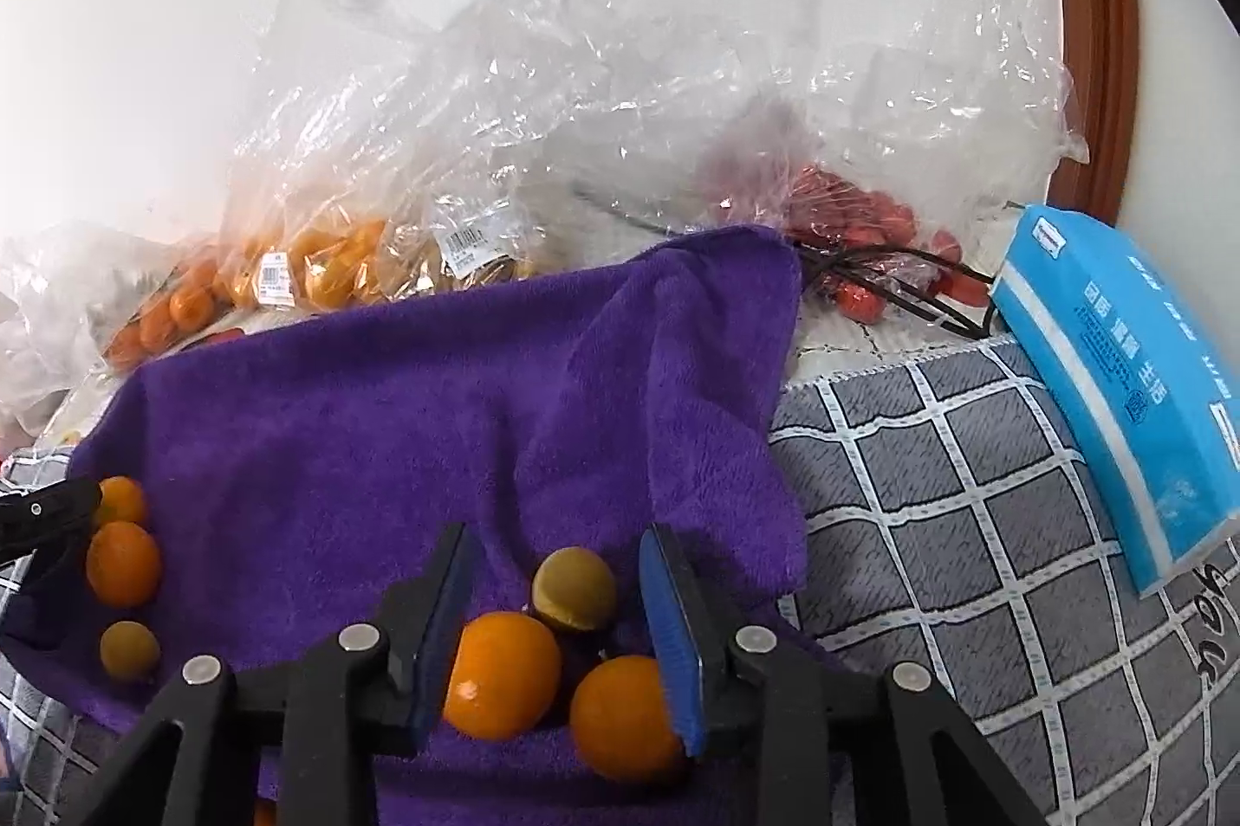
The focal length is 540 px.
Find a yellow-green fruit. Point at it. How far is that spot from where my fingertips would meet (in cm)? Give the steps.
Where the fingertips would meet: pixel (561, 551), depth: about 12.9 cm
Yellow-green fruit: pixel (574, 590), depth: about 13.9 cm
Ahead = object depth - fingertip depth = 13.9 - 12.9 = 1.0 cm
Right of the fingertips: about 0.3 cm
Down from the fingertips: about 1.4 cm
Distance = sqrt(ahead^2 + right^2 + down^2) = sqrt(1.0^2 + 0.3^2 + 1.4^2) = 1.7 cm
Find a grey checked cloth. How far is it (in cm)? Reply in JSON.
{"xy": [964, 551], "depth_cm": 13.3}
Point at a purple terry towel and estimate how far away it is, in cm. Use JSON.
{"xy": [374, 421], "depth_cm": 23.4}
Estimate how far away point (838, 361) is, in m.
0.205
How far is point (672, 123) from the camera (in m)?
0.202
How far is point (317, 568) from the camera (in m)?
0.181
